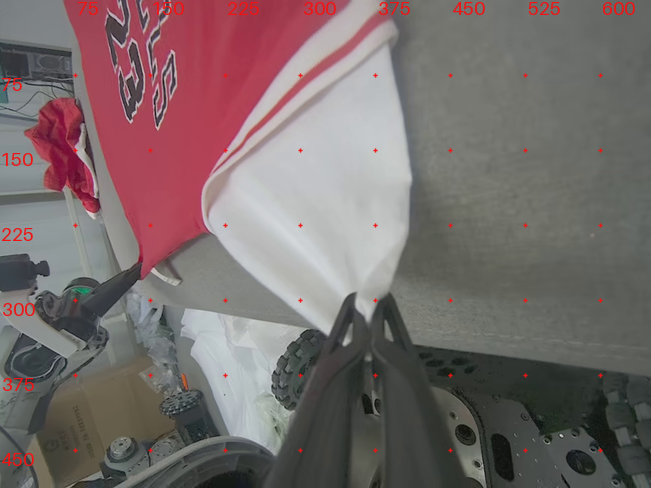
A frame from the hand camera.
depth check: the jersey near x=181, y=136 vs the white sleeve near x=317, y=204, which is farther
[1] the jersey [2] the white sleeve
1
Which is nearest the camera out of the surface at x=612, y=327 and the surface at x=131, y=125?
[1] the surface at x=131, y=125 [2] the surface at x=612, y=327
2
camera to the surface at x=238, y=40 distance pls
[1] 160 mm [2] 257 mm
1
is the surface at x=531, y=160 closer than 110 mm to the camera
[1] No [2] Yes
2
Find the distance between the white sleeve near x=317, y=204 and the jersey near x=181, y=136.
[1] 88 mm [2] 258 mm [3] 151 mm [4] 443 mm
3
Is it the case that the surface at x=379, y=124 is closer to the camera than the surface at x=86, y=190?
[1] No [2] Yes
2
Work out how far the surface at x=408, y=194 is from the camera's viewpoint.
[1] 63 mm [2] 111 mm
2
